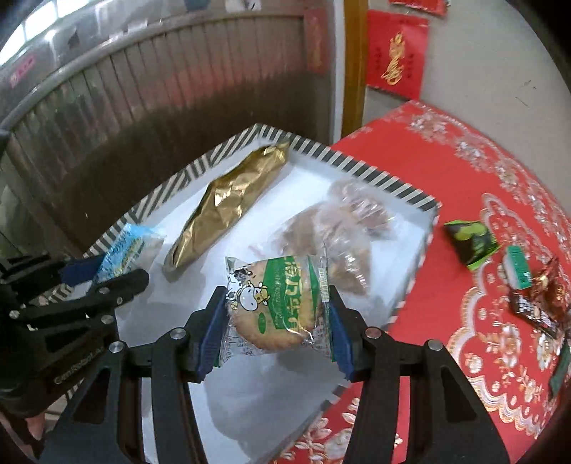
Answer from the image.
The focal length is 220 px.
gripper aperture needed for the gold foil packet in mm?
42 millimeters
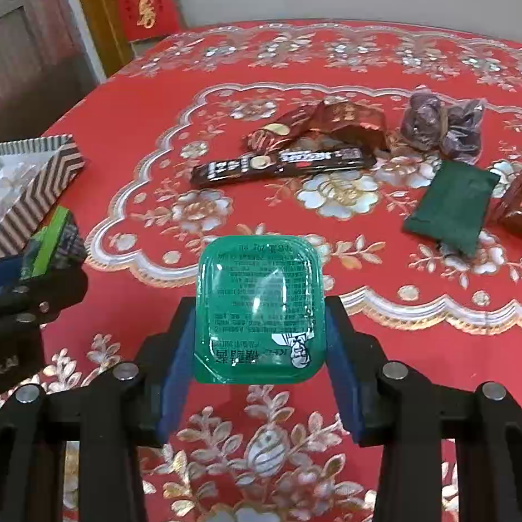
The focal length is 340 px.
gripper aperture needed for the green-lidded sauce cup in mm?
43 millimeters
